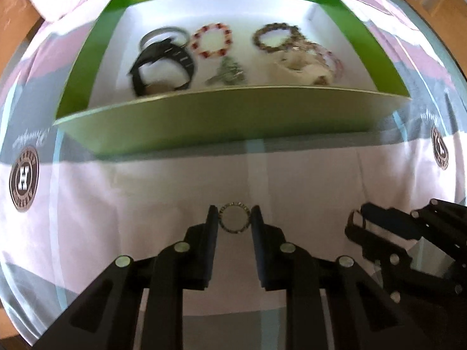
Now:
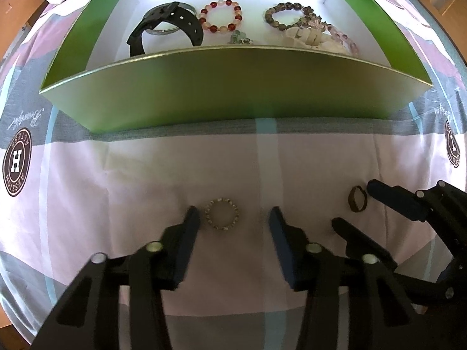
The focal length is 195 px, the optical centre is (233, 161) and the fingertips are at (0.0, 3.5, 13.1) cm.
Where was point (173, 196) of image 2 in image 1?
[174, 212]
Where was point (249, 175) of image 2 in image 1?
[240, 192]
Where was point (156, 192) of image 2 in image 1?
[159, 208]
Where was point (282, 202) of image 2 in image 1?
[270, 213]
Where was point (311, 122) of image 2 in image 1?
[296, 140]
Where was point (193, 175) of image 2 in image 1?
[191, 193]
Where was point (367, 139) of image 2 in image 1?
[350, 152]
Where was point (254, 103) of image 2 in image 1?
[245, 128]
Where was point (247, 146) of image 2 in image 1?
[238, 166]
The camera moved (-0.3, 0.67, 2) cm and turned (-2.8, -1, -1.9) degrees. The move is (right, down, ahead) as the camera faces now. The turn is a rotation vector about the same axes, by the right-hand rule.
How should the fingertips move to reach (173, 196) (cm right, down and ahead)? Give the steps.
Same point in image 1: (174, 212)
Lens distortion: small
Corrected for the turn = (174, 212) rotated by (2.8, 1, 1.9) degrees = (177, 200)
Shift in x = 177 - 173 = 4 px, too small to triangulate
Estimated depth ≈ 12.6 cm
Right of the camera ≈ -4.1 cm
Down from the camera ≈ 2.4 cm
Offset = (right, down, depth) - fingertips = (-4.1, 2.4, 12.6) - (0.0, 3.5, 13.1) = (-4.1, -1.1, -0.5) cm
Between the fingers? maybe
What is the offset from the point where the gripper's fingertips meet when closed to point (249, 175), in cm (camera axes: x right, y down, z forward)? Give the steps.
Same point in image 1: (240, 192)
Lens distortion: small
Corrected for the turn = (240, 192) rotated by (2.8, 1, 1.9) degrees = (242, 183)
Shift in y = 183 - 175 = 8 px, too small to triangulate
Estimated depth ≈ 13.3 cm
Right of the camera = (x - centre x) * depth / focal length = (249 - 233) * 13.3 / 195 = 1.1 cm
Down from the camera = (y - centre y) * depth / focal length = (175 - 161) * 13.3 / 195 = 1.0 cm
Offset = (right, down, depth) - fingertips = (1.1, 1.0, 13.3) - (0.0, 3.5, 13.1) = (1.1, -2.5, 0.2) cm
Between the fingers? no
